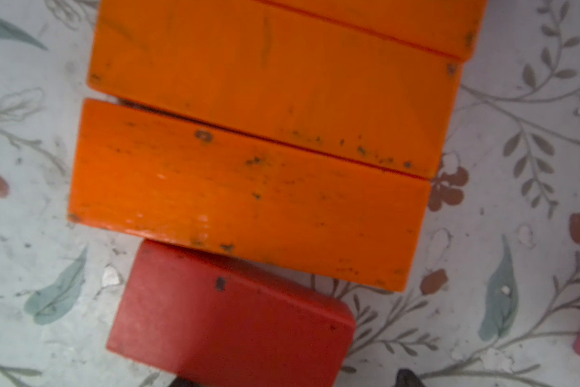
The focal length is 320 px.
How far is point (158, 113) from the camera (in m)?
0.080
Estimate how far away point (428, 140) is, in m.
0.083
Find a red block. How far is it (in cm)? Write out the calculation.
Location: (231, 328)
Edges: (125, 289), (342, 364)
Apparent size = √((342 - 125)² + (364 - 289)²) = 230 px
Actual size ≈ 6.0 cm
Depth = focal length · actual size / apparent size = 320 · 6.0 / 230 = 8.3 cm
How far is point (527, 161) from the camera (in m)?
0.100
